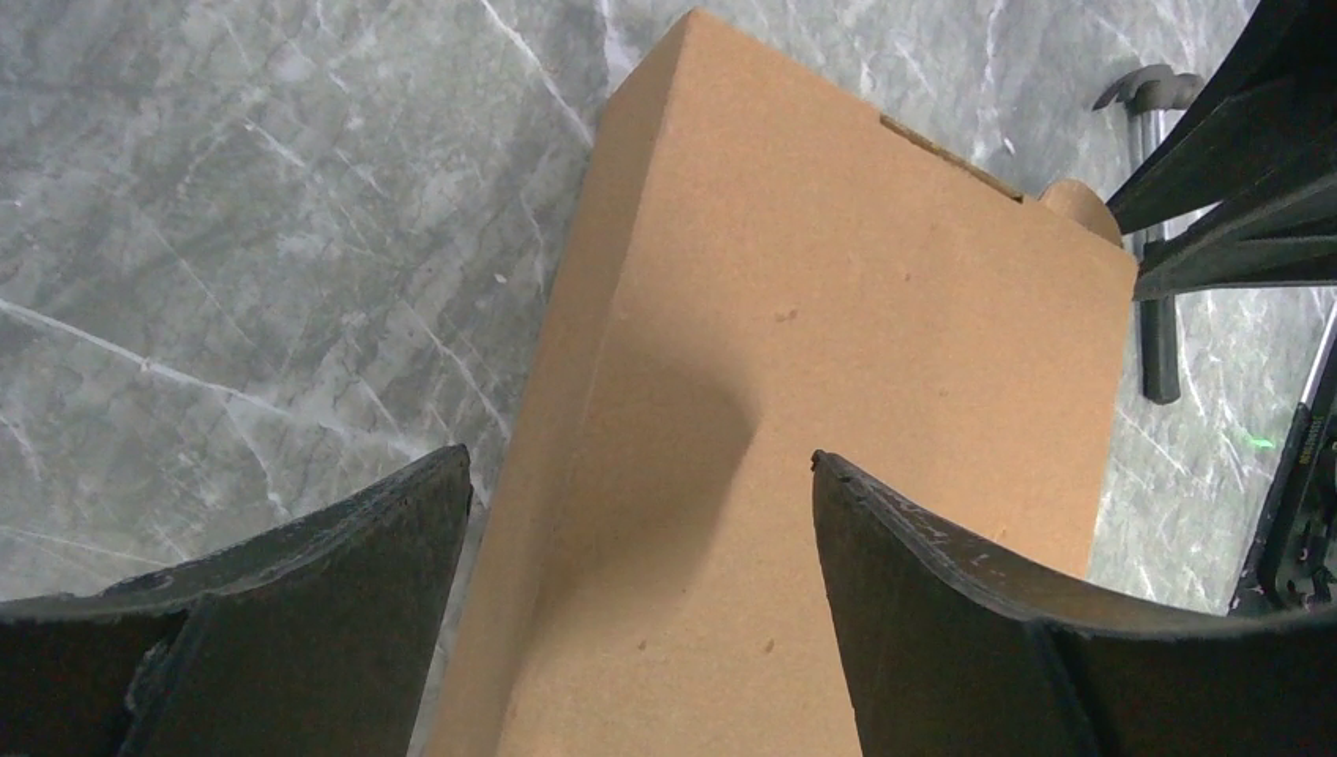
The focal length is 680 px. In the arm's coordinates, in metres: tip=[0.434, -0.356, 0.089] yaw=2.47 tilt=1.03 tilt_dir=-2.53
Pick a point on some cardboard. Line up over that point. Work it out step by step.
Cardboard: pixel (823, 295)
Spot straight below the gripper: (628, 461)
Gap right in the image ≈ 0.053 m
Gap up in the image ≈ 0.044 m
Image right, in the arm's axes = (cos(yaw), sin(yaw)) = (cos(2.47), sin(2.47)) = (-0.783, 0.622)
Image up, in the arm's axes = (-sin(yaw), cos(yaw)) = (-0.622, -0.783)
Move = gap right * image right + gap up * image up = 0.053 * (-0.783, 0.622) + 0.044 * (-0.622, -0.783) = (-0.069, -0.001) m
Goal = tip + move = (0.434, -0.356) + (-0.069, -0.001) = (0.365, -0.357) m
Length of the move = sqrt((-0.069)^2 + (-0.001)^2) = 0.069 m
Lined up to begin with (within 0.02 m)? 0.069 >= 0.02, so no
